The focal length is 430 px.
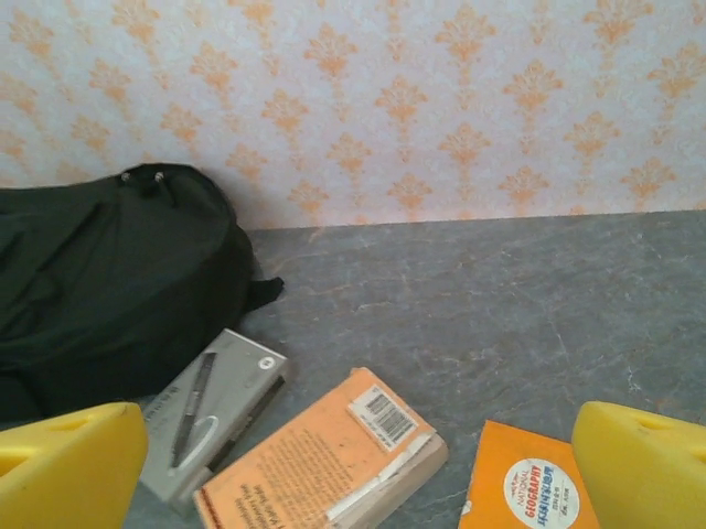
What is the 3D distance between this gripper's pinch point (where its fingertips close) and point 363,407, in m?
0.29

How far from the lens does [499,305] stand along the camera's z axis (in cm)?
45.3

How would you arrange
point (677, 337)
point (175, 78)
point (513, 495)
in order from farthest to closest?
point (175, 78)
point (677, 337)
point (513, 495)

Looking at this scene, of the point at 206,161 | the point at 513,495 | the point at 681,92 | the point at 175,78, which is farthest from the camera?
the point at 206,161

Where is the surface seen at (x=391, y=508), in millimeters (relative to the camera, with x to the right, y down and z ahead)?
(25, 184, 318)

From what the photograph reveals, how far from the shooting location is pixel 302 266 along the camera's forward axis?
1.810ft

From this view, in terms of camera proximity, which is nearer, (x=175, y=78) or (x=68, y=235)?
(x=68, y=235)

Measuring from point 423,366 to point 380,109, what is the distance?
0.30 metres

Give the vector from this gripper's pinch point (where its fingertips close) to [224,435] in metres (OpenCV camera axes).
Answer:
(-0.112, 0.111, 0.265)

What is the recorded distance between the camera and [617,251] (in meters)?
0.48

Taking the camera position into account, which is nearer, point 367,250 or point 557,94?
point 557,94

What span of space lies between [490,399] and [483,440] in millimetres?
43

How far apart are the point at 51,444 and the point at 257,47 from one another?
1.615ft

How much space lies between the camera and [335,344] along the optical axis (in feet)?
1.48

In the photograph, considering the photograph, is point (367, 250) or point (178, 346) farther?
point (367, 250)

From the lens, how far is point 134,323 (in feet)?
1.26

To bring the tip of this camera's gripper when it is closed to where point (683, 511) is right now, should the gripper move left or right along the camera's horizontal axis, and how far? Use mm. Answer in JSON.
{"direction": "right", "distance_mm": 48}

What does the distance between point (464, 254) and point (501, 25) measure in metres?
0.25

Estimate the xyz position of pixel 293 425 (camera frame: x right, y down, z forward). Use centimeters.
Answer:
(-5.4, 14.1, 36.6)

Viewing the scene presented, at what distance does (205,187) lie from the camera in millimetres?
516

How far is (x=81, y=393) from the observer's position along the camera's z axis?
408 millimetres

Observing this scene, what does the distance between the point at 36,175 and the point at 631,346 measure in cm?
81.1

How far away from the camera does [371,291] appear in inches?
19.65

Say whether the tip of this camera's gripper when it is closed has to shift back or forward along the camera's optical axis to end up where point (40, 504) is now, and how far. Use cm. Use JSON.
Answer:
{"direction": "back", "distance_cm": 2.8}

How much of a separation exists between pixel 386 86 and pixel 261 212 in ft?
0.85

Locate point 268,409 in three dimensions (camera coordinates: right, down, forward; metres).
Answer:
(-0.084, 0.140, 0.405)

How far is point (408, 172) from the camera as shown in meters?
0.56
